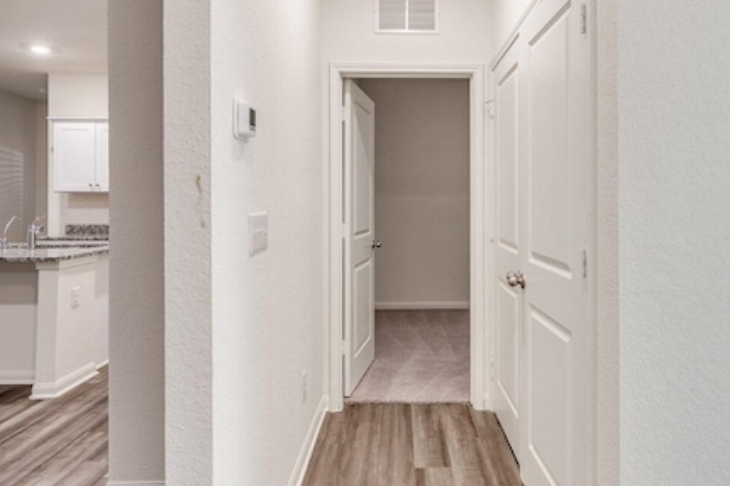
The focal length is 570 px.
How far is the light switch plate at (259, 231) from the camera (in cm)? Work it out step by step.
Edge pixels: (258, 212), (258, 254)
Real size ~ 12.9 cm
Size in the image = 254 - 212 = 42 px
Distance from the camera = focal length * real size / size in the image = 570 * 12.9 / 42 = 175.1 cm
